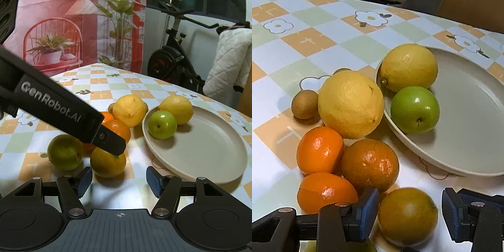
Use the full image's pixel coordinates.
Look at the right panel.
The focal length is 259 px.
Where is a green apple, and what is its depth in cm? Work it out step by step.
Position in the image: (415, 109)
Endpoints: (390, 110), (439, 110)
Span in pixels = 439 - 390 = 49 px
Actual span ≈ 4.6 cm
Distance = focal length * actual span / span in pixels = 259 * 4.6 / 49 = 24.3 cm
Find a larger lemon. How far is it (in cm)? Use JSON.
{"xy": [351, 104], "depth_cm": 19.3}
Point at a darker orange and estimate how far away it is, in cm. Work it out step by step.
Position in the image: (369, 165)
Endpoints: (340, 163), (399, 166)
Span in pixels = sqrt((399 - 340)^2 + (166 - 163)^2) = 59 px
Actual span ≈ 4.4 cm
Distance = focal length * actual span / span in pixels = 259 * 4.4 / 59 = 19.3 cm
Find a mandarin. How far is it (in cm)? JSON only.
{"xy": [319, 149], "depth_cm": 18.2}
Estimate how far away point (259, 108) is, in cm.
21.7
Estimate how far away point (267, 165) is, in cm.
18.8
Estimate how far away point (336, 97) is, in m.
0.194
